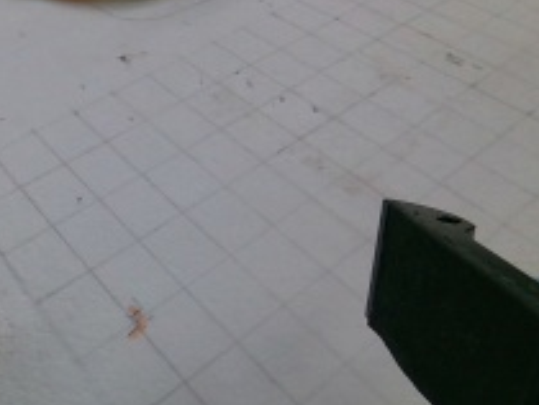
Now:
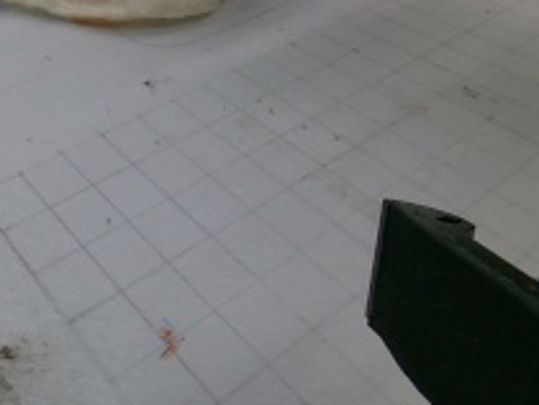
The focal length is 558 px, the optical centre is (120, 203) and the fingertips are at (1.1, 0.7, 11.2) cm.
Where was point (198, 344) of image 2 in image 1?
[167, 322]
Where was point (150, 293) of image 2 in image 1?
[119, 272]
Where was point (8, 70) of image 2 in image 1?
out of view
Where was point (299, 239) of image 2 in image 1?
[272, 213]
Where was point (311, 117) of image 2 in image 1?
[289, 88]
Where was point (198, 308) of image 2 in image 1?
[168, 286]
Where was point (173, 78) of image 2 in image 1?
[149, 52]
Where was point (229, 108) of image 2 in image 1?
[206, 82]
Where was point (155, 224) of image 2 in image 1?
[126, 201]
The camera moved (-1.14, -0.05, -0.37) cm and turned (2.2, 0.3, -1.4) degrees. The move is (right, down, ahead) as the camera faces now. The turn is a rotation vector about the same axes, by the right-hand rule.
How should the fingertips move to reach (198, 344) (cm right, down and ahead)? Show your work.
In image 1: (167, 322)
Lens distortion: small
With the camera's turn undone = (167, 322) rotated by (-2.2, -0.3, 1.4) degrees = (161, 346)
Disparity in x = 161 − 198 = -37 px
Pixels from centre = 161 − 120 = 41 px
Depth = (focal length × move right − pixels from centre × move ahead) ÷ disparity = (558 × (-1.14) − 41 × (-0.37)) ÷ (-37) = (-636.12 − (-15.17)) ÷ (-37) = -620.95 ÷ (-37) = 16.8 cm
Right of the camera = (x − centre x) × depth ÷ focal length = (198 − 120) × 16.8 ÷ 558 = 2.3 cm
Down from the camera = (y − centre y) × depth ÷ focal length = (344 − 203) × 16.8 ÷ 558 = 4.2 cm
Offset = (right, down, depth) − fingertips = (2.3, 4.2, 16.8) − (1.1, 0.7, 11.2) = (1.2, 3.5, 5.6) cm
If I closed now, would that point be between the fingertips? no
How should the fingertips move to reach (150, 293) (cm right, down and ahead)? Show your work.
In image 1: (119, 272)
Lens distortion: small
With the camera's turn undone = (119, 272) rotated by (-2.2, -0.3, 1.4) degrees = (114, 294)
Disparity in x = 114 − 150 = -36 px
Pixels from centre = 114 − 120 = -6 px
Depth = (focal length × move right − pixels from centre × move ahead) ÷ disparity = (558 × (-1.14) − (-6) × (-0.37)) ÷ (-36) = (-636.12 − 2.22) ÷ (-36) = -638.34 ÷ (-36) = 17.7 cm
Right of the camera = (x − centre x) × depth ÷ focal length = (150 − 120) × 17.7 ÷ 558 = 1.0 cm
Down from the camera = (y − centre y) × depth ÷ focal length = (293 − 203) × 17.7 ÷ 558 = 2.9 cm
Offset = (right, down, depth) − fingertips = (1.0, 2.9, 17.7) − (1.1, 0.7, 11.2) = (-0.1, 2.2, 6.5) cm
If I closed now, would that point be between the fingertips? no
